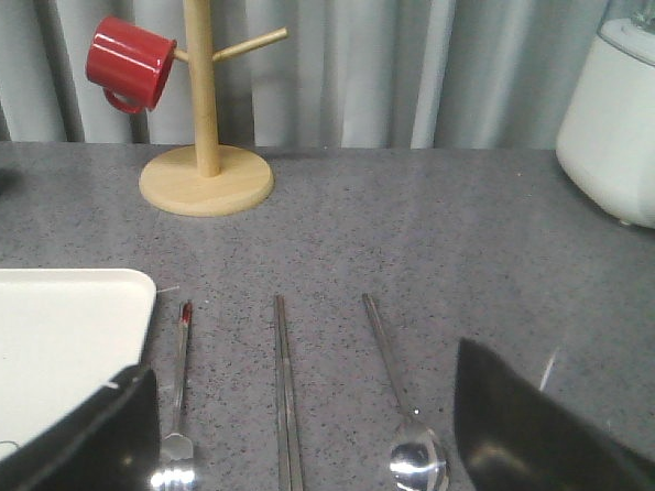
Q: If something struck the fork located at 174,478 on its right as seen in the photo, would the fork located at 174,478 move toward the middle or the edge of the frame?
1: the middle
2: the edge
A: 2: the edge
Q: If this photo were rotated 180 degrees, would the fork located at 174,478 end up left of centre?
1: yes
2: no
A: 2: no
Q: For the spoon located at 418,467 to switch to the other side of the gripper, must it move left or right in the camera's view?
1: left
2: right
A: 1: left
